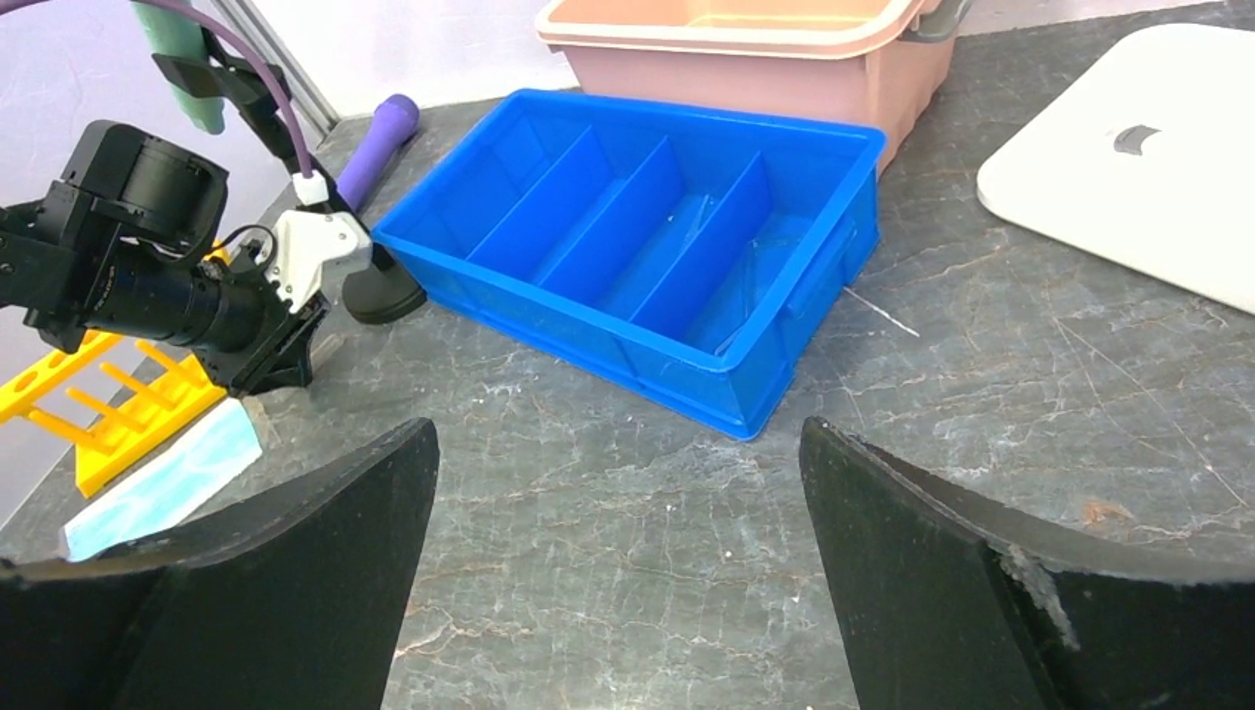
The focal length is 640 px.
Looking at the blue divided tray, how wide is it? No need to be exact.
approx. 203 millimetres
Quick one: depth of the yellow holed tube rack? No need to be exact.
approx. 584 millimetres
